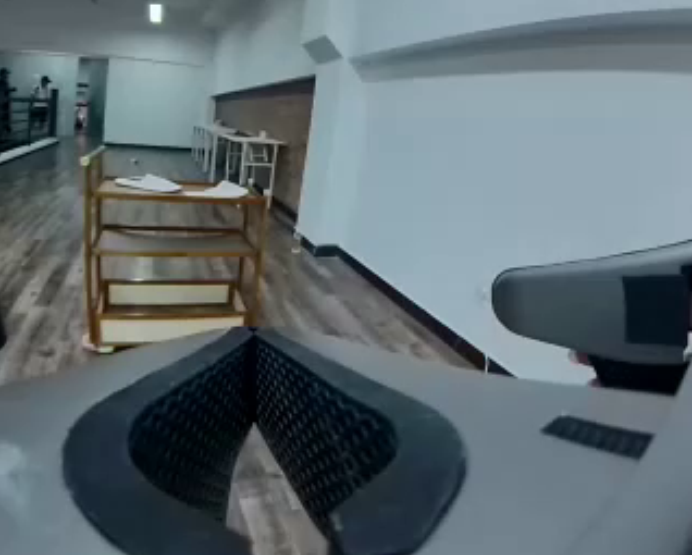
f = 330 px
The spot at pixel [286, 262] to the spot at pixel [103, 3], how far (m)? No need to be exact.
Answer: 5.4
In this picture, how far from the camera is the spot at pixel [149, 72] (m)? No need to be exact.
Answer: 4.1
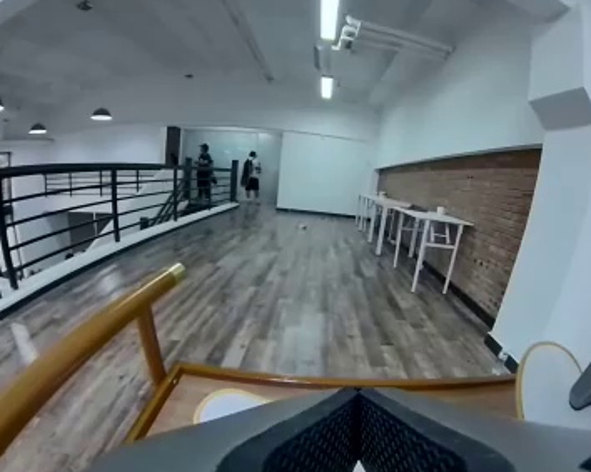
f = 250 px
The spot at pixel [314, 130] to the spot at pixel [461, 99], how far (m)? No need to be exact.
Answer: 3.6
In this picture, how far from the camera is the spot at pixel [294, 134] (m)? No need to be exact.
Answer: 5.5
